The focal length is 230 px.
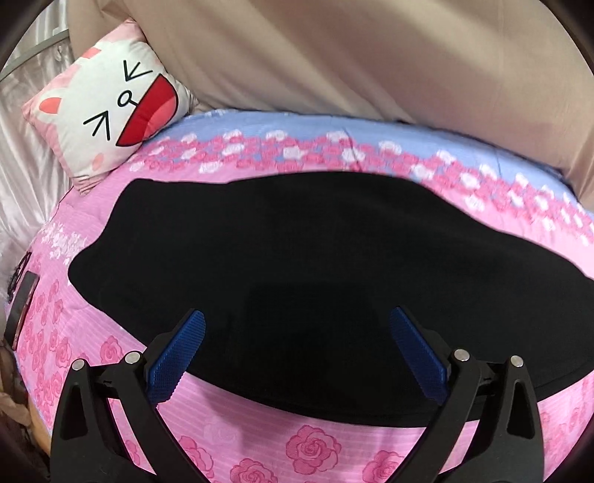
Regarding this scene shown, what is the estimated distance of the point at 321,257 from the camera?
0.195 m

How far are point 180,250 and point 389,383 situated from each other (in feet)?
0.730

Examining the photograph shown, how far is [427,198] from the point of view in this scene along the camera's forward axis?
212 mm

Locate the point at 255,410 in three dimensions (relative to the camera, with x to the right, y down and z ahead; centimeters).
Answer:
(-3.0, 12.3, 12.9)

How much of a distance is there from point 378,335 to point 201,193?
0.793 ft

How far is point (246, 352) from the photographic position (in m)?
0.154

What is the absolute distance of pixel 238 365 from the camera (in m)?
0.148

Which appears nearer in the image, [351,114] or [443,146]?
[443,146]

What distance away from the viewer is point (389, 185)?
222 mm

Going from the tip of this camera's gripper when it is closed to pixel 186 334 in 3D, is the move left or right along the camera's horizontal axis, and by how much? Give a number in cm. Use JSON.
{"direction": "left", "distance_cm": 5.0}

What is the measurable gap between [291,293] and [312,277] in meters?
0.022

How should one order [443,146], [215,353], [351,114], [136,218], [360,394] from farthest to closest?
[351,114] > [443,146] > [136,218] > [215,353] > [360,394]

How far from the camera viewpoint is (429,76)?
234 mm

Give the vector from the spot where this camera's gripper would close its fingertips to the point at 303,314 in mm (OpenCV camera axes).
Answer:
(6, 21, 38)

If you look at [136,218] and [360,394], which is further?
[136,218]

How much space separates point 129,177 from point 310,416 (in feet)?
1.601

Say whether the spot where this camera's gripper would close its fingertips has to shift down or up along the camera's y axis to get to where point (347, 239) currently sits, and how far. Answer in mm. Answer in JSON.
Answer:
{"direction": "up", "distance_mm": 37}

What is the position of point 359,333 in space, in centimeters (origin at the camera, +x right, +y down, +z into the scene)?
(4.8, 6.9, 15.6)

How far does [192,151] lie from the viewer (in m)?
0.382

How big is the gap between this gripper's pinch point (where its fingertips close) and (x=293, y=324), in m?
0.045

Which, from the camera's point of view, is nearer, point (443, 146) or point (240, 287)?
point (240, 287)

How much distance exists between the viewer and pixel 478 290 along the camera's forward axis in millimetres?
160

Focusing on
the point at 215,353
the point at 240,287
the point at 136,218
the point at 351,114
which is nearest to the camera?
the point at 215,353

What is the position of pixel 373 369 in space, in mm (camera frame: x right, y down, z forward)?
(56, 93, 138)

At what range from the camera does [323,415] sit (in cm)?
12.3

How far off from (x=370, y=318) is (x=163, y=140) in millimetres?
561

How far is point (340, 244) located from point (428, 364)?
142mm
